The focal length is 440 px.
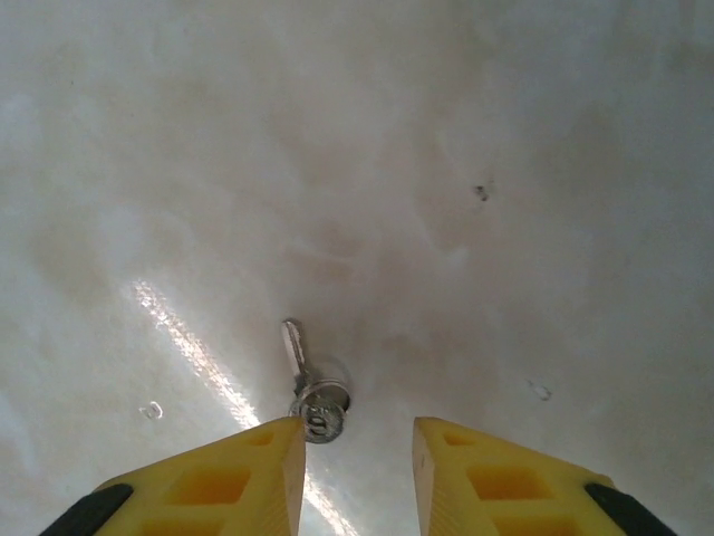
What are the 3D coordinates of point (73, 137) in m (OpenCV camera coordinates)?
(-0.072, -0.034, 0.110)

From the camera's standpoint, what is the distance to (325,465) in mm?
121

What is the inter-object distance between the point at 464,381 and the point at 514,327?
0.065ft

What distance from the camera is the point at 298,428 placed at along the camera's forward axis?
0.282 feet

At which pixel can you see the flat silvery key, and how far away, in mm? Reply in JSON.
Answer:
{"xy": [304, 380], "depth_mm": 118}

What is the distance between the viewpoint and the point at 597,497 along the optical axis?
0.198 ft

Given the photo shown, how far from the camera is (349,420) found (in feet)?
0.394

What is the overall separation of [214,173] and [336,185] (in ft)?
0.102

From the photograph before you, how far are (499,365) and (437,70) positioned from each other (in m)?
0.079

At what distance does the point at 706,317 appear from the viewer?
0.389 ft

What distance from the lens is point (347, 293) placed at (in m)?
0.116

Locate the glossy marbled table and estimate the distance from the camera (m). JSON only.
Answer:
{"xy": [502, 166], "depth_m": 0.113}

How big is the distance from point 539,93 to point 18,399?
0.524 ft

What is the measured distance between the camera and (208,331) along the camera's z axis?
11.6 cm

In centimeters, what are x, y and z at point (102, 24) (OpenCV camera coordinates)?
(-6.3, -6.1, 10.7)

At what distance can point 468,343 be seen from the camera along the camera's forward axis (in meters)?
0.118
